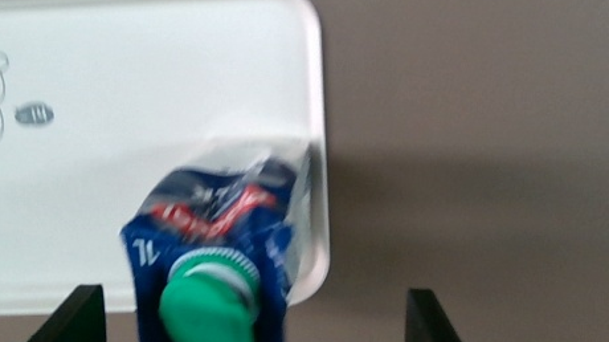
In the camera picture, the jaws need to travel toward the tray seen at 94,139 by going up.
The three-part move needed to put the fingertips on the milk seen at 216,304 is 1.4 cm to the left, 0.0 cm down and 0.1 cm back.
The fingertips would draw level with the tray seen at 94,139 after a forward move of 20.1 cm.
